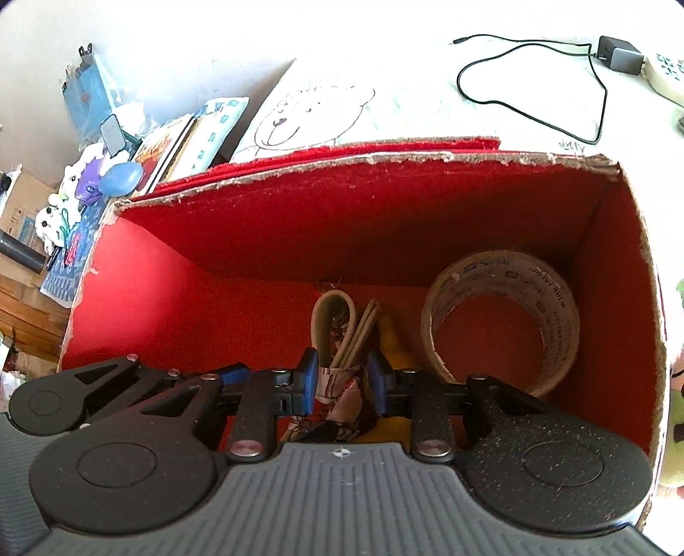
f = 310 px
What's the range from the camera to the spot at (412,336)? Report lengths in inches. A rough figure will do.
7 in.

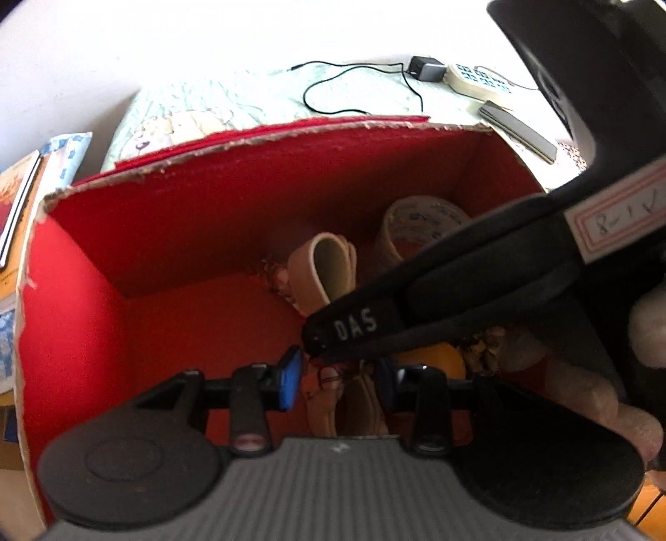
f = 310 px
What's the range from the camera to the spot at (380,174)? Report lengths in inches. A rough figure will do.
8 in.

